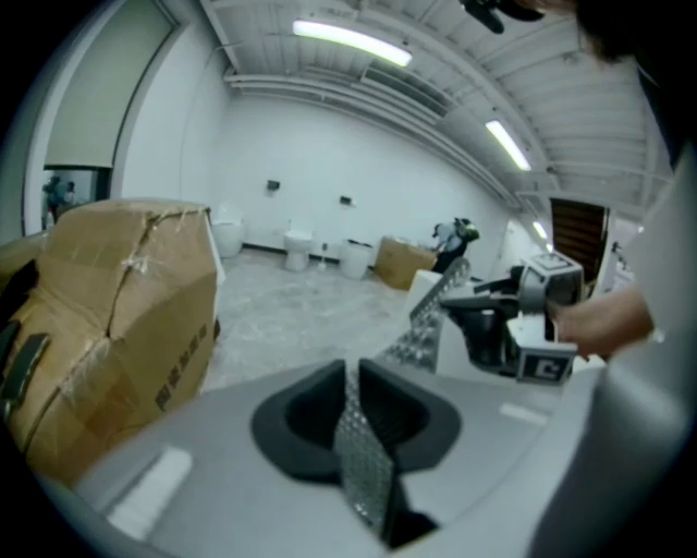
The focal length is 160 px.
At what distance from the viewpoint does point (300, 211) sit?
2395 millimetres

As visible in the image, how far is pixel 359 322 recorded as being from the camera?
1.264m

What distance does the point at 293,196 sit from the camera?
2.282 m

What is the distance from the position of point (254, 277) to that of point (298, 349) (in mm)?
1049

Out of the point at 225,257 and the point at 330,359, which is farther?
the point at 225,257

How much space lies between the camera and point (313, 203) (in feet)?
7.845

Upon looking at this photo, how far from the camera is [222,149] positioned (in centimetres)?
168.3

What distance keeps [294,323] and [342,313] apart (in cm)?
41.6

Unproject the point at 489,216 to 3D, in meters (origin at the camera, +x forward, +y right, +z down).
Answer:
(3.270, 3.506, -1.604)

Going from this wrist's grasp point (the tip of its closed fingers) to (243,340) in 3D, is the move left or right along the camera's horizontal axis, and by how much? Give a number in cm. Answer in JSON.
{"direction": "left", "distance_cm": 58.6}

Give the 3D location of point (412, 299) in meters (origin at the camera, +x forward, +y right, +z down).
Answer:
(0.722, 0.281, 0.090)

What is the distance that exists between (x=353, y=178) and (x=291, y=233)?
1.403 metres

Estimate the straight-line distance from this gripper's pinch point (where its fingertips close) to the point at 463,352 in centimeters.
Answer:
49.3

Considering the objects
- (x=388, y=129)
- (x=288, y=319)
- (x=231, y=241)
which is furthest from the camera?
(x=388, y=129)

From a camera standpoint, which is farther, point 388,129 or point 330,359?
point 388,129

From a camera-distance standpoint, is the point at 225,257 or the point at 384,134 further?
the point at 384,134

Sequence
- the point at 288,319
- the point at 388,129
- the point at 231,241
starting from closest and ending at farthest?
1. the point at 288,319
2. the point at 231,241
3. the point at 388,129

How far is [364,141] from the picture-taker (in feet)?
7.150

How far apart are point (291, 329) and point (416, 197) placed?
2.975 metres

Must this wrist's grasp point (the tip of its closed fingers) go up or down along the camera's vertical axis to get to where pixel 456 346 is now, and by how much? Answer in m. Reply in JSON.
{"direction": "down", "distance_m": 0.160}

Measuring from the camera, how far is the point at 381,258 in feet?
9.049

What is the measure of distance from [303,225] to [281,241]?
60.9 cm

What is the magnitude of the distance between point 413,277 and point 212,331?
231.2 cm

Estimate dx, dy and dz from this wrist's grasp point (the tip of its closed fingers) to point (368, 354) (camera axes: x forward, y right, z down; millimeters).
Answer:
(819, 98, 398)

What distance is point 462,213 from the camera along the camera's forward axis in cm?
304.1

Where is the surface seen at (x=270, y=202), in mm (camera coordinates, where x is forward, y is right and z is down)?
(2219, -1223, -1182)

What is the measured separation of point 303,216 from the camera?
2.426 meters
